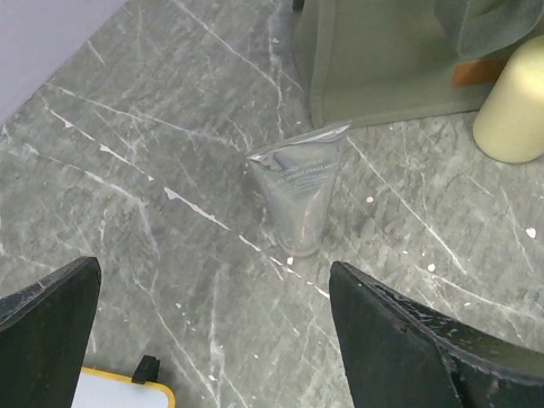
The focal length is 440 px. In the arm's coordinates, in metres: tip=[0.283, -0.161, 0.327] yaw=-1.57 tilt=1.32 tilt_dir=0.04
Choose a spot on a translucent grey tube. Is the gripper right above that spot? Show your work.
Translucent grey tube: at (294, 171)
Spot straight below the gripper: (277, 371)
Gap right in the picture ≈ 0.029 m
Gap up in the picture ≈ 0.122 m
Picture right, in the arm's axes = (cos(yaw), sin(yaw)) = (cos(-1.57), sin(-1.57)) = (0.001, -1.000)
Picture up, in the arm's axes = (-sin(yaw), cos(yaw)) = (1.000, 0.001)
Move = gap right × picture right + gap up × picture up = 0.029 × (0.001, -1.000) + 0.122 × (1.000, 0.001) = (0.122, -0.029) m
Goal = tip + move = (0.283, -0.161) + (0.122, -0.029) = (0.405, -0.190) m
Length of the move = √(0.122² + (-0.029)²) = 0.125 m
Lined up (within 0.02 m)? 0.125 ≥ 0.02, so no
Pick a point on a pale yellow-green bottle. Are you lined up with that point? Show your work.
Pale yellow-green bottle: at (532, 104)
Spot straight below the gripper: (277, 371)
Gap right in the picture ≈ 0.246 m
Gap up in the picture ≈ 0.213 m
Picture right, in the arm's axes = (cos(yaw), sin(yaw)) = (cos(-1.57), sin(-1.57)) = (0.001, -1.000)
Picture up, in the arm's axes = (-sin(yaw), cos(yaw)) = (1.000, 0.001)
Move = gap right × picture right + gap up × picture up = 0.246 × (0.001, -1.000) + 0.213 × (1.000, 0.001) = (0.213, -0.246) m
Goal = tip + move = (0.283, -0.161) + (0.213, -0.246) = (0.496, -0.407) m
Length of the move = √(0.213² + (-0.246)²) = 0.325 m
Lined up (within 0.02 m)? 0.325 ≥ 0.02, so no
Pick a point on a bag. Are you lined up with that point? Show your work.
Bag: at (410, 26)
Spot straight below the gripper: (277, 371)
Gap right in the picture ≈ 0.145 m
Gap up in the picture ≈ 0.282 m
Picture right, in the arm's axes = (cos(yaw), sin(yaw)) = (cos(-1.57), sin(-1.57)) = (0.001, -1.000)
Picture up, in the arm's axes = (-sin(yaw), cos(yaw)) = (1.000, 0.001)
Move = gap right × picture right + gap up × picture up = 0.145 × (0.001, -1.000) + 0.282 × (1.000, 0.001) = (0.282, -0.145) m
Goal = tip + move = (0.283, -0.161) + (0.282, -0.145) = (0.565, -0.306) m
Length of the move = √(0.282² + (-0.145)²) = 0.317 m
Lined up (within 0.02 m)? 0.317 ≥ 0.02, so no
